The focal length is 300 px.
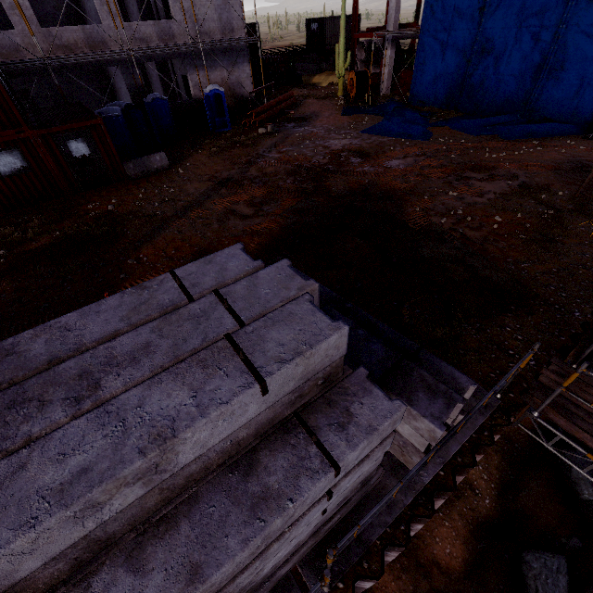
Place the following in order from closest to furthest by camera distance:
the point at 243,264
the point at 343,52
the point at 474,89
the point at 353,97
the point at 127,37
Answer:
the point at 243,264 → the point at 127,37 → the point at 474,89 → the point at 353,97 → the point at 343,52

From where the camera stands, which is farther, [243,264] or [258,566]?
[243,264]

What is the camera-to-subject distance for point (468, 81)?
59.5 ft

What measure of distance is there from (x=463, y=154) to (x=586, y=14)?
8.20 m

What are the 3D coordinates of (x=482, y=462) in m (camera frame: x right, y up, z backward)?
(5.98, -5.36, -9.55)

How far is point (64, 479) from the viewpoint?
1783mm

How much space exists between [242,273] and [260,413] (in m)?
1.43

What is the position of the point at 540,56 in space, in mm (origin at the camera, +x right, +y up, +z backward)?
(12480, 12243, -15156)

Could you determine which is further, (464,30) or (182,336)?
(464,30)

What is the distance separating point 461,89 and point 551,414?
21.2 metres

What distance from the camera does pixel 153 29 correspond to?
17.3 meters

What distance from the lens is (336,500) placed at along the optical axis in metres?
3.03

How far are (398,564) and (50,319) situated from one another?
11148mm

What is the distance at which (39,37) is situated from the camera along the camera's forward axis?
1497 cm

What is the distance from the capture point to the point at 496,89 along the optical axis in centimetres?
1720

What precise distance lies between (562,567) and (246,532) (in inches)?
410

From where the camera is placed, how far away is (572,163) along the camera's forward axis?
39.9 feet

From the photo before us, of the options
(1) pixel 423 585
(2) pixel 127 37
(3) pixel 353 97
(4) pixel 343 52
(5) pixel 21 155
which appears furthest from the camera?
(4) pixel 343 52

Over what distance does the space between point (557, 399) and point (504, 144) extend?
557 inches

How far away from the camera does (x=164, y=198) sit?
12.0 metres

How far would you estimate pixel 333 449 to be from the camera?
8.28ft

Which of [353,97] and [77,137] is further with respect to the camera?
[353,97]

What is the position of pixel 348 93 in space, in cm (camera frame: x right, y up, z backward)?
(392, 1522, -2219)
